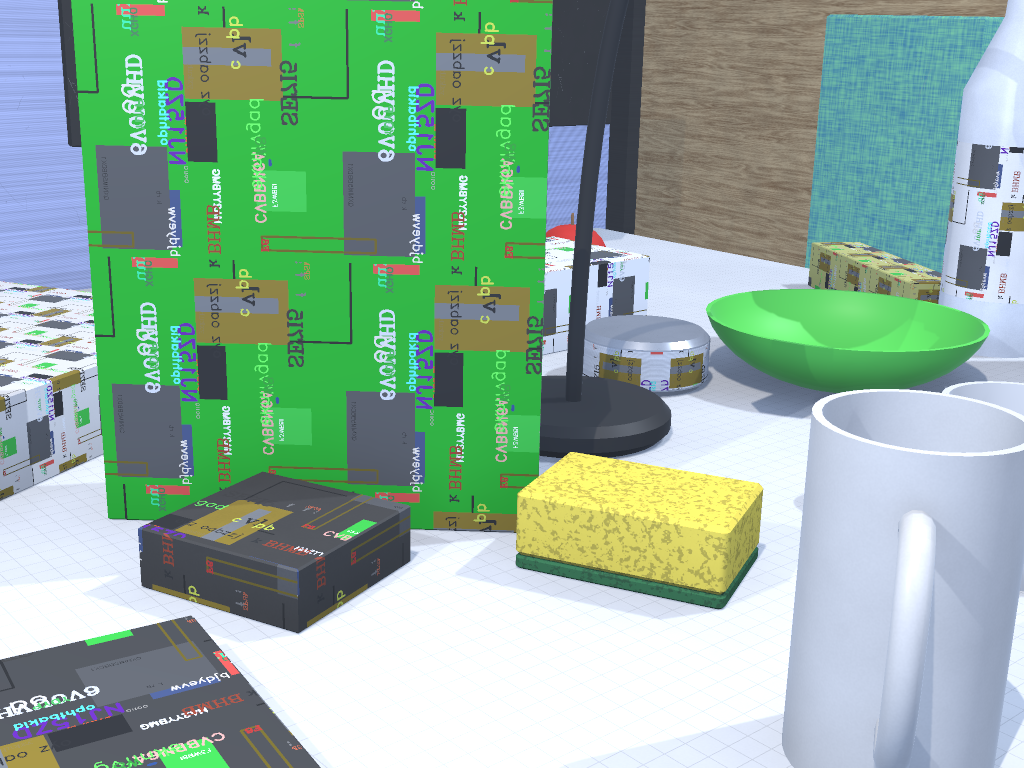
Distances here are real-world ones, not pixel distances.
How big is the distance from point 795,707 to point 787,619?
10.6 centimetres

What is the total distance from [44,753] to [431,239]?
265 mm

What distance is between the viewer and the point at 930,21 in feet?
6.607

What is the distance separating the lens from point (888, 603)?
365mm

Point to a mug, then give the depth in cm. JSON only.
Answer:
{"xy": [859, 579], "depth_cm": 36.8}

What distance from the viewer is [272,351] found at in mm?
562

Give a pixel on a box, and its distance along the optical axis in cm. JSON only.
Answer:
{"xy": [275, 549], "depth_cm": 49.3}

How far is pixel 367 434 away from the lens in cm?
57.1

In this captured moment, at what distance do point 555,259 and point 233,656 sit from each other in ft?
1.676

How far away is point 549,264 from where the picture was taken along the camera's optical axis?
0.900 metres

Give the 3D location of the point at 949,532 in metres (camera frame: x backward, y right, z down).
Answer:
(-0.355, 0.123, 0.042)

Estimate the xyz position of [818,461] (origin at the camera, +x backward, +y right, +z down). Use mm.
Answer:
(-377, 91, 23)

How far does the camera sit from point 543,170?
53.6cm

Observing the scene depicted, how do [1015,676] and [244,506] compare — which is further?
[244,506]

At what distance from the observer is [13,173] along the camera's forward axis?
1.010m

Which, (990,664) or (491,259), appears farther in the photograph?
(491,259)

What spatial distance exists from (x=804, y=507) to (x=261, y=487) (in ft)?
0.854

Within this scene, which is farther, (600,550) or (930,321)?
(930,321)

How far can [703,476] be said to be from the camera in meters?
0.558
